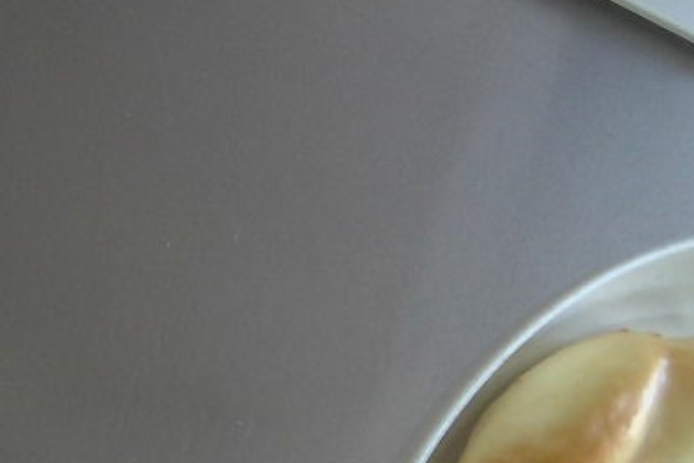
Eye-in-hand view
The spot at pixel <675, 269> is 15.7 centimetres above the table.
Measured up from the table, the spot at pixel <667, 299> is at 15.6 centimetres.
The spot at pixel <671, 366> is 17.7 centimetres above the table.
